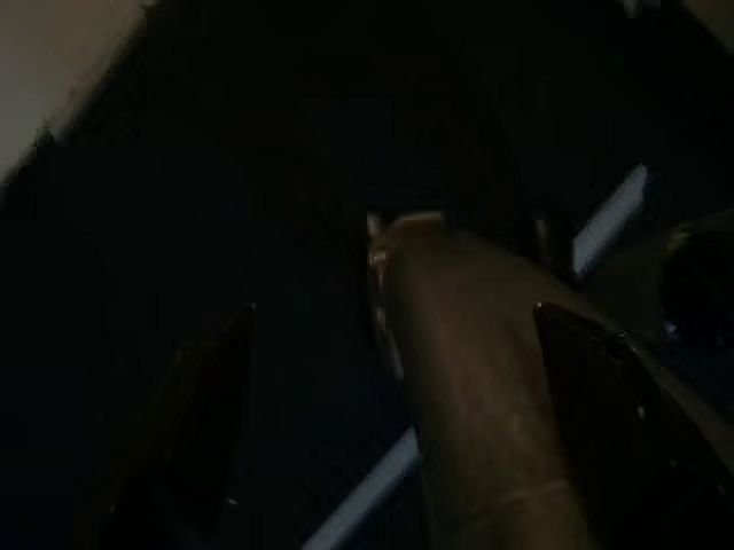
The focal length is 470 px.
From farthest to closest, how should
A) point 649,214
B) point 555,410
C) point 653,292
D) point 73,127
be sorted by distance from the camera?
point 649,214
point 73,127
point 653,292
point 555,410

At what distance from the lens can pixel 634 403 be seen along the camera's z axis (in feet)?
0.245

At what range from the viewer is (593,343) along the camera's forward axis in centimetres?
8.7

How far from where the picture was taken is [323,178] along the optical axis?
1.834 ft

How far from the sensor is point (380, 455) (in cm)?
56.1

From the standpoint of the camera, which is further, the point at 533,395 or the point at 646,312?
the point at 646,312

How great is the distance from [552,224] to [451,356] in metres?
0.517

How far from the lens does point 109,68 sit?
0.474 meters

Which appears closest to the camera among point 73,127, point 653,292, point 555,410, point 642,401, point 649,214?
point 642,401

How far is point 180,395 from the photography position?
0.076 meters

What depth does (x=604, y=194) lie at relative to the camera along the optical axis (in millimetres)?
621

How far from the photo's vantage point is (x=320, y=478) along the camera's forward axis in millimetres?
551

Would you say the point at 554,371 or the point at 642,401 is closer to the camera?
the point at 642,401

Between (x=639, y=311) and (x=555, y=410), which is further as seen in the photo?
(x=639, y=311)

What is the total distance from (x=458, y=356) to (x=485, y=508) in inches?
1.71

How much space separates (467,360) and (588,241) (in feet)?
1.825

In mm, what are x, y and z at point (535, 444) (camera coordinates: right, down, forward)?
(37, 38, 105)

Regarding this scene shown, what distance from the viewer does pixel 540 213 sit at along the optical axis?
598 millimetres

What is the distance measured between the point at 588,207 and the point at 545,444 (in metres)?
0.588

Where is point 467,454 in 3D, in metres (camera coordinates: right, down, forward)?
(0.022, 0.043, 0.110)

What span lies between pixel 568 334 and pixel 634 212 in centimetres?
62.7

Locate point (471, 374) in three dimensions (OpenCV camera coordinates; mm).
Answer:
(27, 27, 125)
